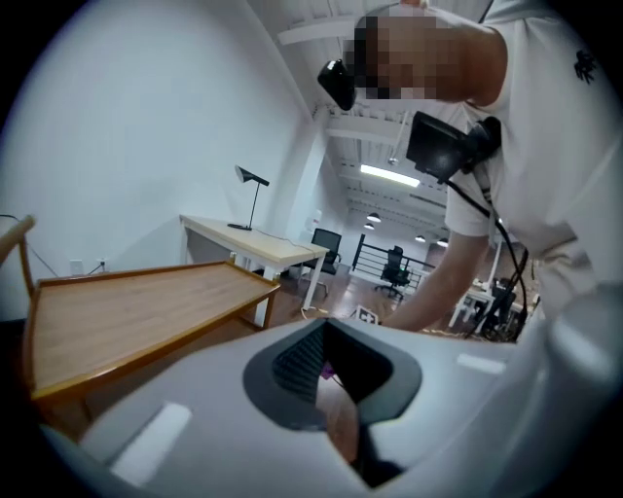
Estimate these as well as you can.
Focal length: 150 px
| viewer distance to the spot at pixel (377, 160) (metres) | 2.77 |
| viewer distance to the spot at pixel (178, 286) (metres) | 0.29 |
| viewer distance to the spot at pixel (267, 235) (metres) | 1.15 |
